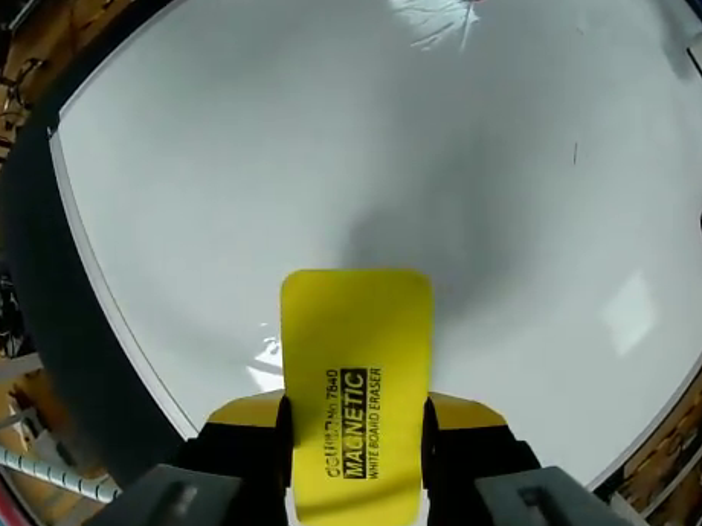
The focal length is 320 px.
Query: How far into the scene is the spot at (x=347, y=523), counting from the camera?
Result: about 3 inches
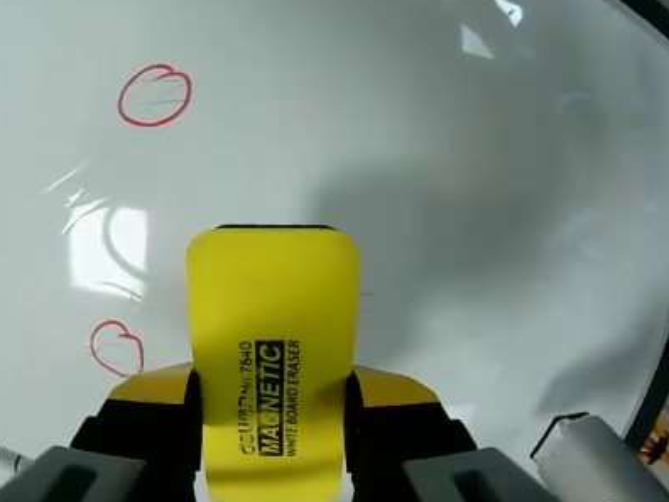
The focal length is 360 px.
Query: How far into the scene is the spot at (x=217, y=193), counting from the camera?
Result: about 7 inches
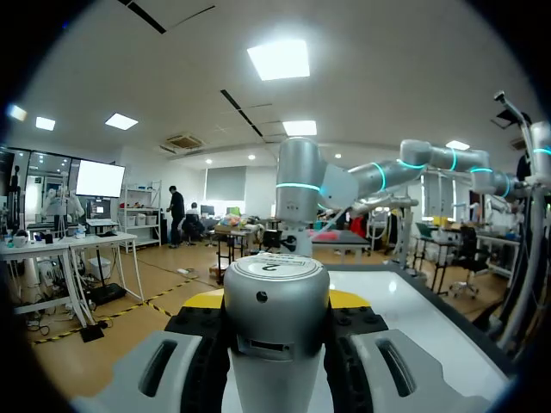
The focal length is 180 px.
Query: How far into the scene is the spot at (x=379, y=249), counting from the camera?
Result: about 168 inches
